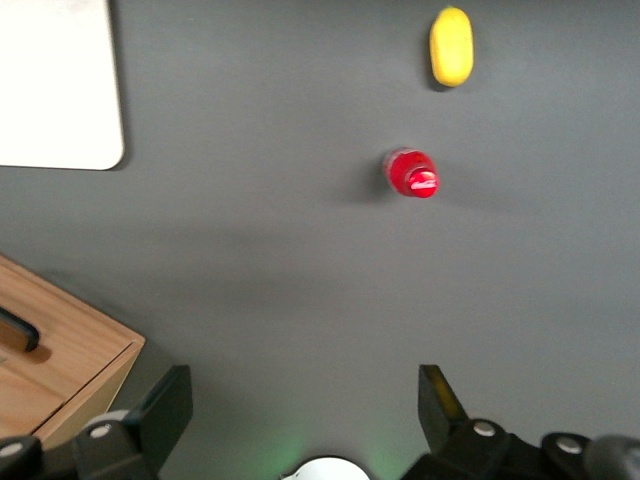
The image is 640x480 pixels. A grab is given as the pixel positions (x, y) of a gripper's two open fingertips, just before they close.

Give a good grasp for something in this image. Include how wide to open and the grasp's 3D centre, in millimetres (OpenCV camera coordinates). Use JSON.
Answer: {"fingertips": [[395, 200], [431, 153]], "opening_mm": 58, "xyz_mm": [88, -63, 384]}

